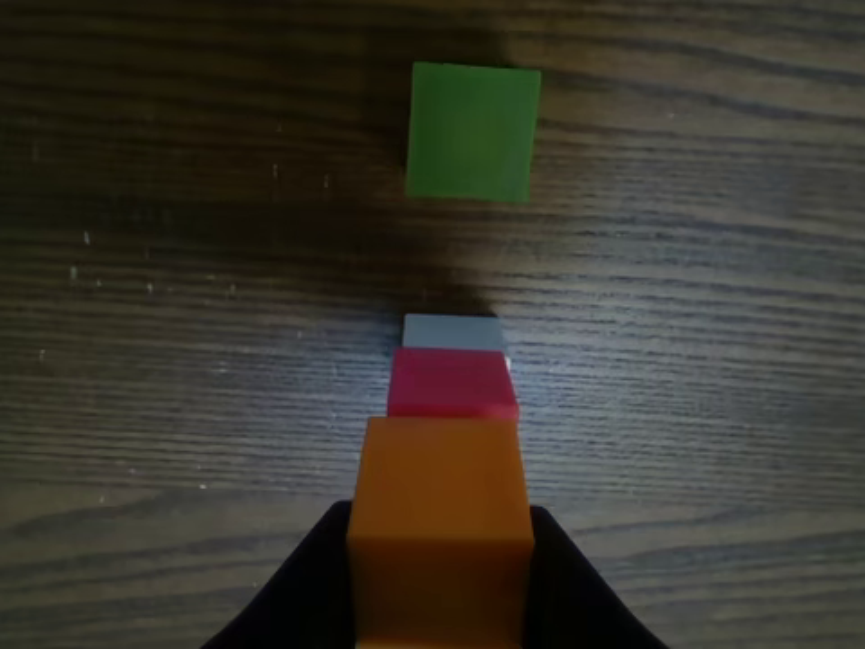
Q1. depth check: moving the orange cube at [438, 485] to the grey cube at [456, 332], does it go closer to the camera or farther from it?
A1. farther

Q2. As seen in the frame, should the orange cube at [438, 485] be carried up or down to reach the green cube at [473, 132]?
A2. up

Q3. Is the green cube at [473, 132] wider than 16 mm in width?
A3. yep

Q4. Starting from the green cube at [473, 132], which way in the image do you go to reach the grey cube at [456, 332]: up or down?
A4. down

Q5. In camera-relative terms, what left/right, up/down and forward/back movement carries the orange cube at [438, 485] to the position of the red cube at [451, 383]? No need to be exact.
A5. right: 3 mm, up: 12 mm and forward: 36 mm

